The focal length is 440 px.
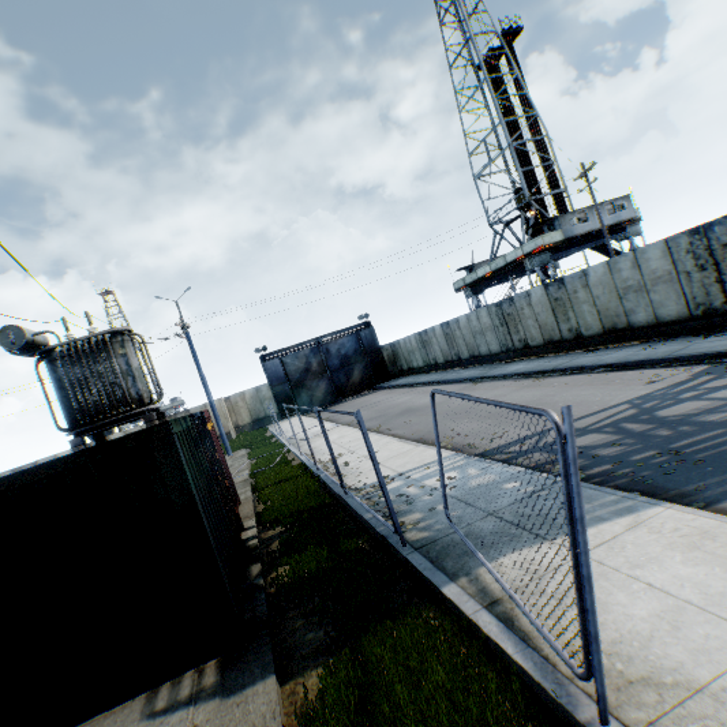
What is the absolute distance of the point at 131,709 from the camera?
481cm

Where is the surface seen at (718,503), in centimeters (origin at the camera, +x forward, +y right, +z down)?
(559, 437, 176)

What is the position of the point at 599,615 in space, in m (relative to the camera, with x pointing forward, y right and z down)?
(4.08, 2.15, 2.33)

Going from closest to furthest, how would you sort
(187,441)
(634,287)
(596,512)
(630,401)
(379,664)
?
(379,664) < (596,512) < (187,441) < (630,401) < (634,287)

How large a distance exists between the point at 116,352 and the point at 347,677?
42.6 ft

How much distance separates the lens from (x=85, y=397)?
13531 millimetres

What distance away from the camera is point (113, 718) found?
4.76 m

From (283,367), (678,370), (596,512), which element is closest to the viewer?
(596,512)

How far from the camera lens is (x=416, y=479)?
9.72m

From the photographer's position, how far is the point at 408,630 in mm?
4780

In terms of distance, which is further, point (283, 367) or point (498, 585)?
point (283, 367)

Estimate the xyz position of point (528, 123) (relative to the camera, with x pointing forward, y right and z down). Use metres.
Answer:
(37.58, 13.64, -19.95)

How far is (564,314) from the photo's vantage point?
20.7m

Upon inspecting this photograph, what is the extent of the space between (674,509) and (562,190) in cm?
3851

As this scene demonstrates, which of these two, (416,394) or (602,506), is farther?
(416,394)

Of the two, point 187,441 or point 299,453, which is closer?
point 187,441

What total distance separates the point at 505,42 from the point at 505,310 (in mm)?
29146

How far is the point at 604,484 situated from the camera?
7.05 m

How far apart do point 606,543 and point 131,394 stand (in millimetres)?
13656

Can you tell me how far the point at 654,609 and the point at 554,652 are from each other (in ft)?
3.25

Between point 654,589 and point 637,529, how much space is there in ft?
3.77

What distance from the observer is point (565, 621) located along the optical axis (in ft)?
13.6

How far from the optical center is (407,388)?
31827 mm
